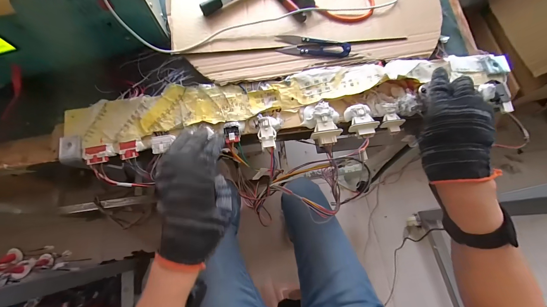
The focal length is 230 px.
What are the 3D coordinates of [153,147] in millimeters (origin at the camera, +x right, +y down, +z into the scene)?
(-171, -9, 334)

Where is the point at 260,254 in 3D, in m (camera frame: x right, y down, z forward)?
(-0.061, 0.459, 1.057)

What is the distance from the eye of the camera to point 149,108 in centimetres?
35.2

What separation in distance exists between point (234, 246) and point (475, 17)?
52.83 inches

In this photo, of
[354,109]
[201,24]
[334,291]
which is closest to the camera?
[354,109]

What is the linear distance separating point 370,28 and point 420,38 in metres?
0.087

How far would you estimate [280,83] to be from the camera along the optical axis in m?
0.357

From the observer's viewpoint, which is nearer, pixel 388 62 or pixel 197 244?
pixel 197 244

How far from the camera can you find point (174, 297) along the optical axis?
26.9cm

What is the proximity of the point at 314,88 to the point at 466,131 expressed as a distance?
0.648 feet

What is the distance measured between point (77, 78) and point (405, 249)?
120.4cm

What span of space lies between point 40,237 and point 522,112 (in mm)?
2157

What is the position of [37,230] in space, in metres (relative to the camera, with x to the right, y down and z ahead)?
(-0.856, 0.279, 0.848)

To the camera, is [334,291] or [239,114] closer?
[239,114]

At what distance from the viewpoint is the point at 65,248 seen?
0.949 metres

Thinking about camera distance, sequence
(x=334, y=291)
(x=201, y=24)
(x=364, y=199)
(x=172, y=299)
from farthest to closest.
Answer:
(x=364, y=199) → (x=334, y=291) → (x=201, y=24) → (x=172, y=299)

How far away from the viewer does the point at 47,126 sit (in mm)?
379

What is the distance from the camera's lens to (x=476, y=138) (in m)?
0.271

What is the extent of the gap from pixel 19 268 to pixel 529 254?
5.928ft

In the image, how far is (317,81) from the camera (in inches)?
14.12

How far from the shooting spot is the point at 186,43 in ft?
1.245

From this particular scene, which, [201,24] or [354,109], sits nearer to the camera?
[354,109]

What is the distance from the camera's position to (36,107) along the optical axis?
370 mm
